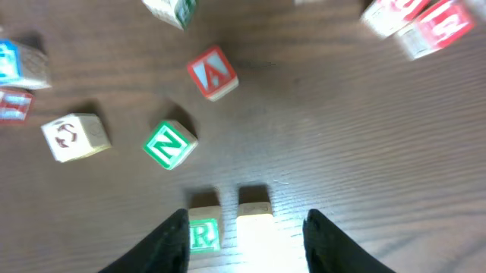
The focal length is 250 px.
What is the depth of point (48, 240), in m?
0.234
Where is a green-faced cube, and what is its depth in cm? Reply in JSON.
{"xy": [171, 143], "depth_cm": 19.5}
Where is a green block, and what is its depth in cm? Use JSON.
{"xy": [203, 227], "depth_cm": 19.8}
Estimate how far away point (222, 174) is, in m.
0.226
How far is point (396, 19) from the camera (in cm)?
18.7
